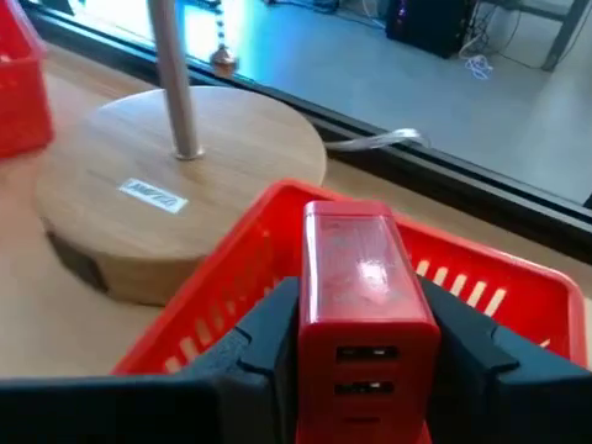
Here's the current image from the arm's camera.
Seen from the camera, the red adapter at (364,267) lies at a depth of 9.0 centimeters.
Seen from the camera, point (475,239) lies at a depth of 21.5 centimeters.
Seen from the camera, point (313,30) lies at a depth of 266.2 centimeters.
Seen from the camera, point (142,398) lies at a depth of 3.6 centimeters.
